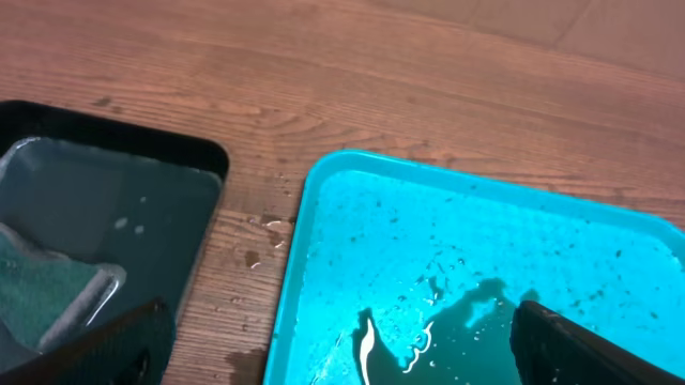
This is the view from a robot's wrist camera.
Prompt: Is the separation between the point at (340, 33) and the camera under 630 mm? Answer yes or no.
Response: yes

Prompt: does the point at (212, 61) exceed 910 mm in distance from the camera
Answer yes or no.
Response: no

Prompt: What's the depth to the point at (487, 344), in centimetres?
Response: The point at (487, 344) sits about 27.6 cm away.

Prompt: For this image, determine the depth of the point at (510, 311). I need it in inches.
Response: Maybe 11.6 in.

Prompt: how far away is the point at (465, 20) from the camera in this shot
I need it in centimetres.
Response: Around 51.5 cm.

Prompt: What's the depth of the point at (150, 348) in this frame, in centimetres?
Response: The depth is 8.4 cm.

